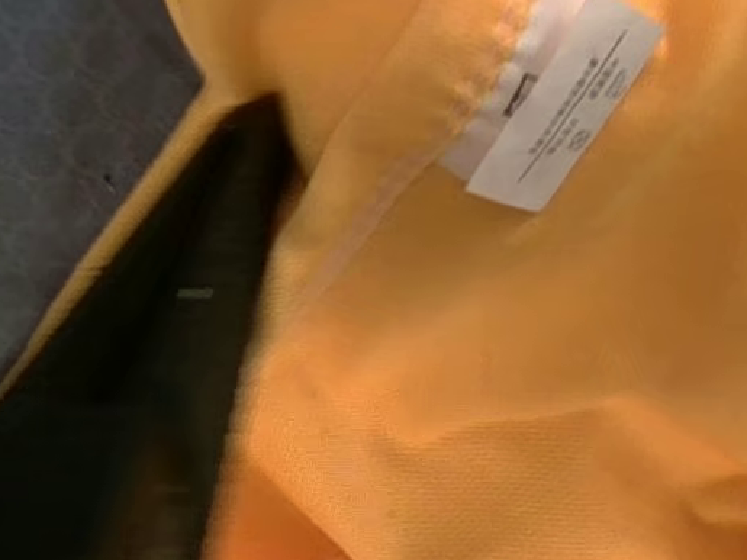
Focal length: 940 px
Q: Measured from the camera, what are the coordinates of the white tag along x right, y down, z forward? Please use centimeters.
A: [1.2, -1.4, 10.0]
